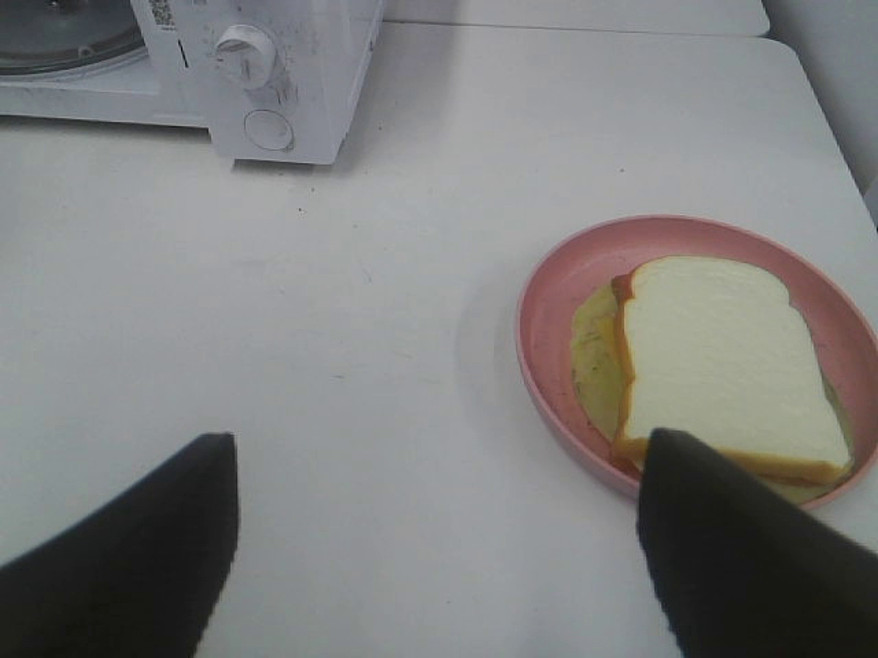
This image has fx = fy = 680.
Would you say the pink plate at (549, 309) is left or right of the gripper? right
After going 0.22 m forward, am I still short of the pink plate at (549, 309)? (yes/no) Yes
